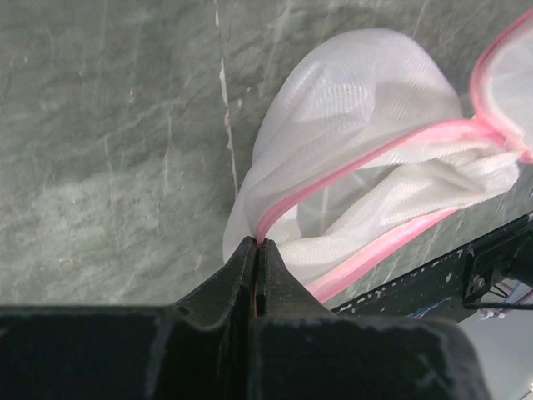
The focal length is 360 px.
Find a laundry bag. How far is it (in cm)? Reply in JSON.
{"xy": [430, 153], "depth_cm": 20.2}
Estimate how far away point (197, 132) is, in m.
0.20
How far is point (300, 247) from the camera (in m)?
0.20
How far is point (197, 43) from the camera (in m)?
0.18
